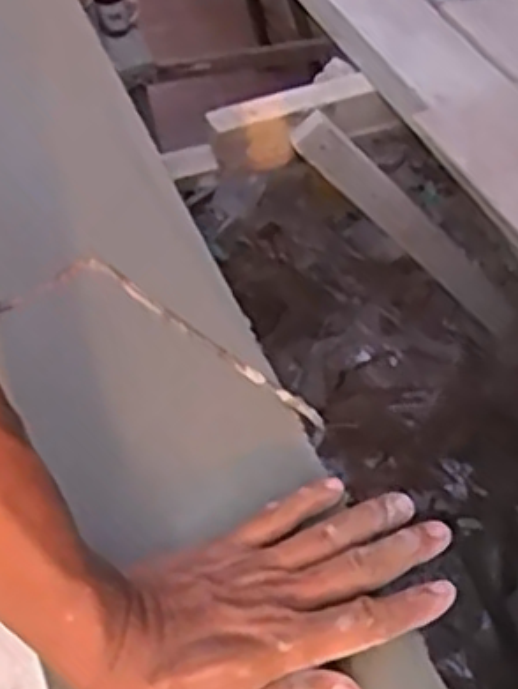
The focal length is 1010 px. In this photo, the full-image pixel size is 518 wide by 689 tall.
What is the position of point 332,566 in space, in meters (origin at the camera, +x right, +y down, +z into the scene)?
(0.033, 0.099, 0.449)

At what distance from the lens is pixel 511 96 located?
46.53 inches

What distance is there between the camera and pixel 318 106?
4.262 ft

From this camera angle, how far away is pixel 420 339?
2301mm

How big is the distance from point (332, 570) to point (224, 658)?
6.4 centimetres

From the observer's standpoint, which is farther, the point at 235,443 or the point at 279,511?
the point at 235,443

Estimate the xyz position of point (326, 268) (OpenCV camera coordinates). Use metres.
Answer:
(0.182, -0.200, 2.663)

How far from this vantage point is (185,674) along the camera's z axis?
0.411m

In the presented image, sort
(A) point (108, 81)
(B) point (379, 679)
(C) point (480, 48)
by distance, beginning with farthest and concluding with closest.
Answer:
(C) point (480, 48), (A) point (108, 81), (B) point (379, 679)

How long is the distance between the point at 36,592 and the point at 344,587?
133 mm

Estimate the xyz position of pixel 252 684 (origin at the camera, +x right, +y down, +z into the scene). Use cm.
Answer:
(-0.2, 13.9, 41.1)

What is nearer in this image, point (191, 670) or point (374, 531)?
point (191, 670)

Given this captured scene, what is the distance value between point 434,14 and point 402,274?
4.248ft

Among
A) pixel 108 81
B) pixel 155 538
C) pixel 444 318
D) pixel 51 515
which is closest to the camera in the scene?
pixel 51 515

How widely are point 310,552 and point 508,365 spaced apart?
184.6cm

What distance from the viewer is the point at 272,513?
473 millimetres

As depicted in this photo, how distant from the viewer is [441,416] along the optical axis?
215.7 centimetres

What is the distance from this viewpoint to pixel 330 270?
2661mm

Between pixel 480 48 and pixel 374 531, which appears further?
pixel 480 48

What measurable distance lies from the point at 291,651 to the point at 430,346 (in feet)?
6.295

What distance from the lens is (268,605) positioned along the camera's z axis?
432 mm

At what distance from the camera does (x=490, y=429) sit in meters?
2.113

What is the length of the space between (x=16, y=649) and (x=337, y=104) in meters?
1.468
